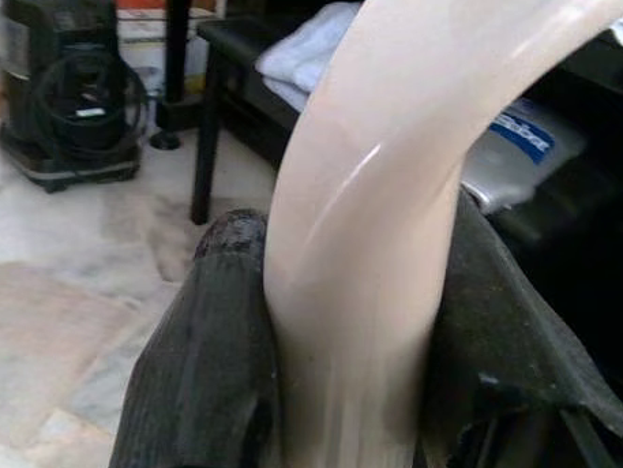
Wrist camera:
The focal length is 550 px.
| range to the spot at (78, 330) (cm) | 92.2 |
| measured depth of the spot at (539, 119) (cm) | 75.8 |
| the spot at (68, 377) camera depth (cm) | 85.3 |
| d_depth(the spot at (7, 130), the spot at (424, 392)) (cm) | 111.4 |
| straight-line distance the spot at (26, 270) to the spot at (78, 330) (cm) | 18.2 |
